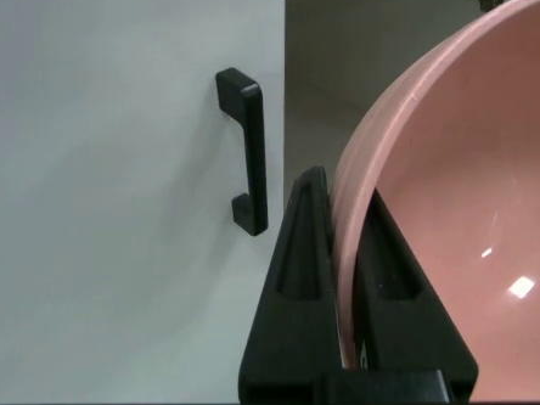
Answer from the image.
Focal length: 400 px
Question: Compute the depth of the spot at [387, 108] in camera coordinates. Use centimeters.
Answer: Somewhere near 9 cm.

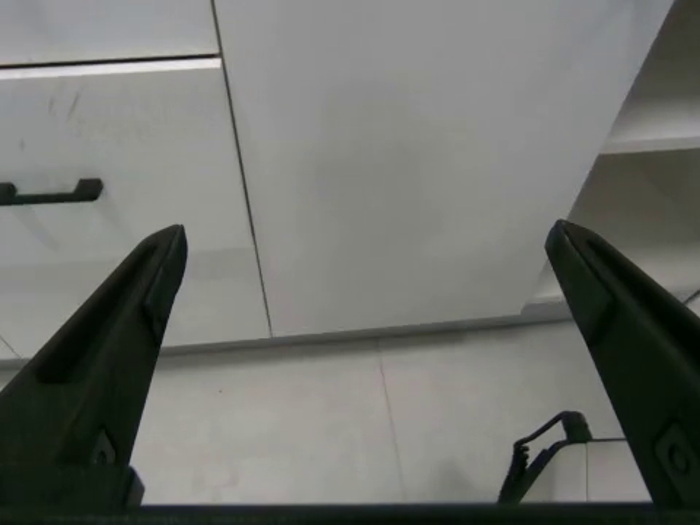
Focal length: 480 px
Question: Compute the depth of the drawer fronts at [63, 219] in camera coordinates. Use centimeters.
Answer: Somewhere near 48 cm.

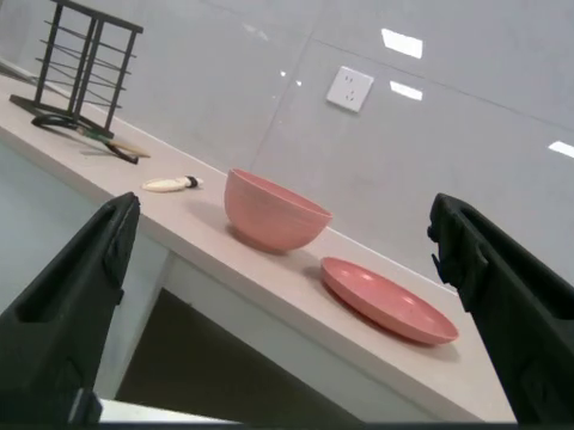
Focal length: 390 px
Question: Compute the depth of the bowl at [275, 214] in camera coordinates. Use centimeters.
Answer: Somewhere near 44 cm.

